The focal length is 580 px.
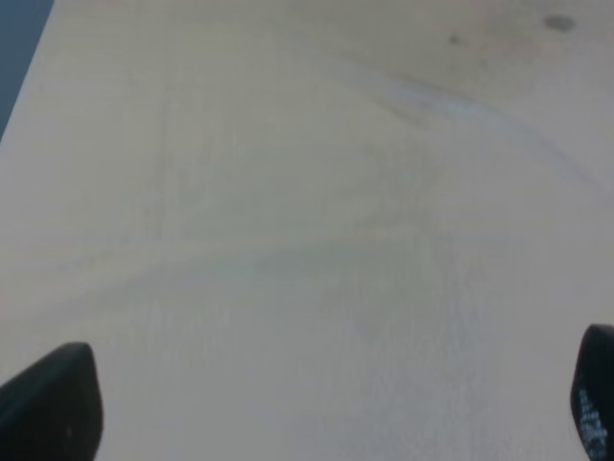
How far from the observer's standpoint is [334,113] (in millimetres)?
461

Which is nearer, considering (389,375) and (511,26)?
(389,375)

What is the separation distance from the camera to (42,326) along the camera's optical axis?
367 mm

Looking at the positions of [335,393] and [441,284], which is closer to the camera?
[335,393]

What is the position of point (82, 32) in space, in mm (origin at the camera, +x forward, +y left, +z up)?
(513, 194, 170)

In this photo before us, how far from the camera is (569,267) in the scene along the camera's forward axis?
1.259 feet

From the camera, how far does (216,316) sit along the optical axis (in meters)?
0.37

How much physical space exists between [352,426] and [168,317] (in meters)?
0.13

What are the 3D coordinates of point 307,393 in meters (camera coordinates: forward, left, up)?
(0.344, -0.001, -0.098)

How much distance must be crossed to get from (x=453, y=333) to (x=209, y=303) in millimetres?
154

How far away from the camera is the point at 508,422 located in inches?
13.12

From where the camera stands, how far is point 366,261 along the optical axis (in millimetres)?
391

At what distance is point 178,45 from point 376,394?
1.103 ft

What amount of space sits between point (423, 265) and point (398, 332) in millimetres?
51

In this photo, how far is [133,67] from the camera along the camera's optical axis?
49.0 cm

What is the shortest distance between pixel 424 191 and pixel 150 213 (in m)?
0.20

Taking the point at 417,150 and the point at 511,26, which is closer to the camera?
the point at 417,150

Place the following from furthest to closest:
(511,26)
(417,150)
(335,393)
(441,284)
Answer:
(511,26), (417,150), (441,284), (335,393)

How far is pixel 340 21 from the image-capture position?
0.52 metres

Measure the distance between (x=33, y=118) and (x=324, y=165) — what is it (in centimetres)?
23.1

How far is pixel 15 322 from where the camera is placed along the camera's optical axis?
14.50 inches

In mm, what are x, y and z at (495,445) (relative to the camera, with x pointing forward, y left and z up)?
(327, -105, -121)

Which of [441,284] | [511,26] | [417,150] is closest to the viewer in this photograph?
[441,284]
